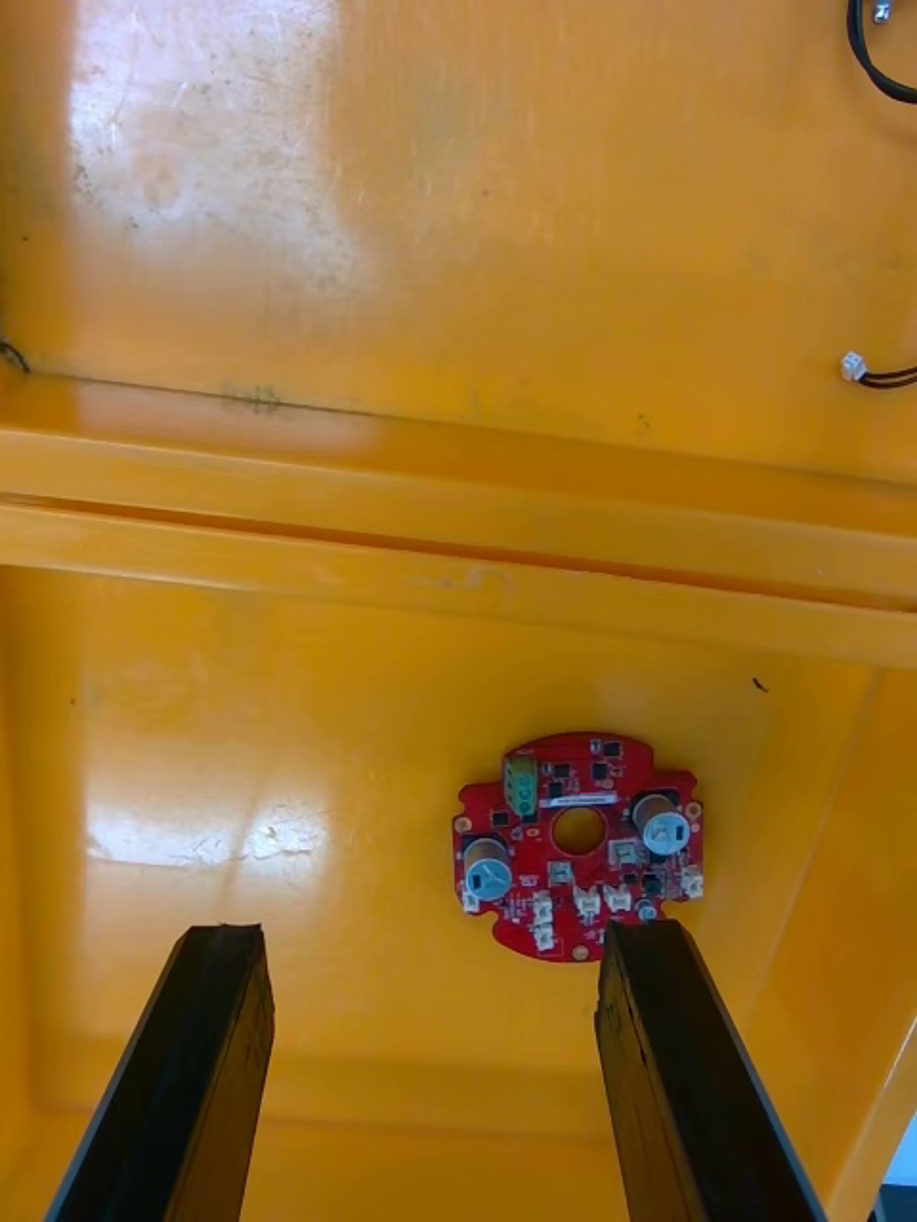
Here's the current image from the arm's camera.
> How broad is the circuit board?
92 mm
> Guess how far the circuit board is from the lens.
280 mm
